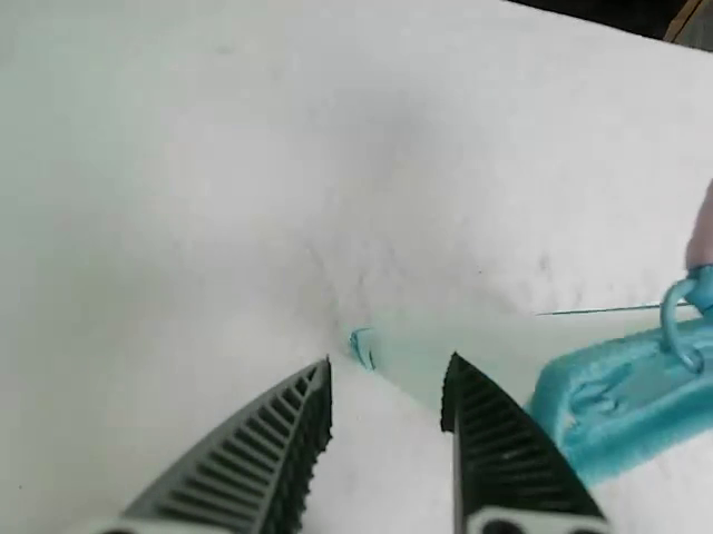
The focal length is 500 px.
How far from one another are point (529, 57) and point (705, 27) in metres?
1.318

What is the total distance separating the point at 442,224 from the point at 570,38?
21.2cm

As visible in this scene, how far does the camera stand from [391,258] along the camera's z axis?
343 millimetres

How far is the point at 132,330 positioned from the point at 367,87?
0.829ft

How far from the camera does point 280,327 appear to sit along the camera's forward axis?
32.3cm

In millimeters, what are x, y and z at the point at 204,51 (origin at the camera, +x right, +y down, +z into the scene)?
(-126, -180, 416)

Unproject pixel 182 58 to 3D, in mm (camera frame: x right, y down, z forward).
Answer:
(-143, -173, 413)

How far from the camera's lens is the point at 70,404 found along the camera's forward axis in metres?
0.304

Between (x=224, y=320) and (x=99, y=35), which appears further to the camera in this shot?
(x=99, y=35)

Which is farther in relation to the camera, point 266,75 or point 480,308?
point 266,75

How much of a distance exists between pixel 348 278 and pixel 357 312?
0.080 feet

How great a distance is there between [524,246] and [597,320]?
67 millimetres

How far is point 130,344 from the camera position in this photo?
0.318 meters

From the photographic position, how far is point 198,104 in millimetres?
395

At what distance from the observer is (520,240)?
1.149ft

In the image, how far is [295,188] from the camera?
36.5 cm

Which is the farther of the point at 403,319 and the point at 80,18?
the point at 80,18

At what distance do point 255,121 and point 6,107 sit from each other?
19.5 centimetres

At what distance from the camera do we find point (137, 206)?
357 millimetres

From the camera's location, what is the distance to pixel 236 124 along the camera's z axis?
38.8cm

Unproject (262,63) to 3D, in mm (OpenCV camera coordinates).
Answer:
(-77, -168, 412)
